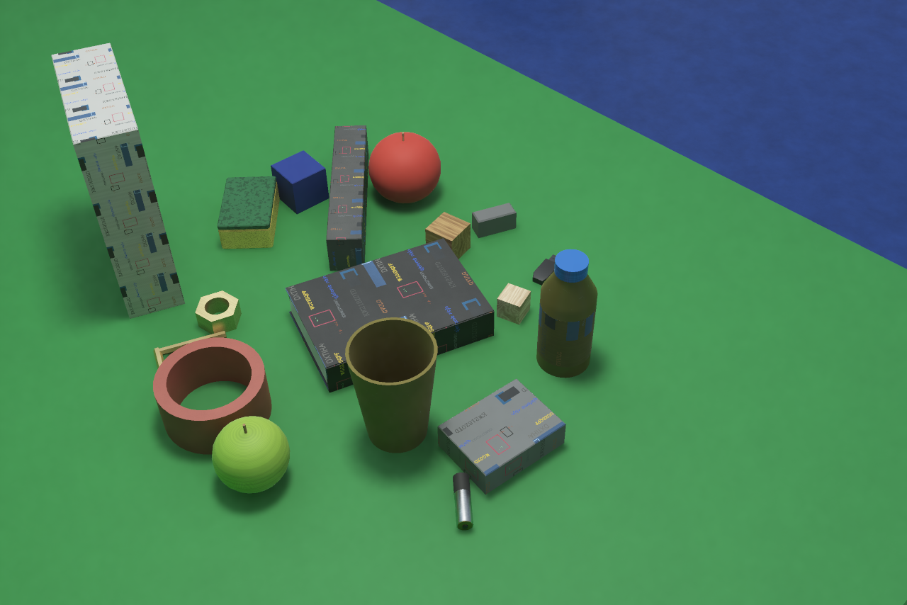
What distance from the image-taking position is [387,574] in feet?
2.81

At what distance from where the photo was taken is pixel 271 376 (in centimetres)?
101.0

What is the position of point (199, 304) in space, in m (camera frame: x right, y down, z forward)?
(-0.254, 0.002, 1.052)

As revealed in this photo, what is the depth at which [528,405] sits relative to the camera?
0.94 meters

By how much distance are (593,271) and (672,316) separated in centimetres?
9.9

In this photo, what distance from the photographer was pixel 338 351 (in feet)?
3.23

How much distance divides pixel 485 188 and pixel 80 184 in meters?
0.47

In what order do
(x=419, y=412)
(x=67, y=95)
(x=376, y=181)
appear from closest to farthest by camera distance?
(x=419, y=412) < (x=67, y=95) < (x=376, y=181)

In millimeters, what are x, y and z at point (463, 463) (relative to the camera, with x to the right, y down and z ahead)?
(9, 141, 918)

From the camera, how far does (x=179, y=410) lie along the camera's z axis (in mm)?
919

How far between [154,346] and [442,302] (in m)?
0.29

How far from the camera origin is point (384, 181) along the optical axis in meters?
1.15

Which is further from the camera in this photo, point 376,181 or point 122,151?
point 376,181

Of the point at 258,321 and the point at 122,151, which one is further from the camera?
the point at 258,321

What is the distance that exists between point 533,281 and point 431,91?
376mm

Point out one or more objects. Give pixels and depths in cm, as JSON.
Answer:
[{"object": "cube", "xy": [451, 233], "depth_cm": 110.4}, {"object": "book", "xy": [385, 292], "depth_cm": 104.0}]

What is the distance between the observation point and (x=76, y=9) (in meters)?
1.52

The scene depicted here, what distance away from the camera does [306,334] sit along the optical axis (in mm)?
1025
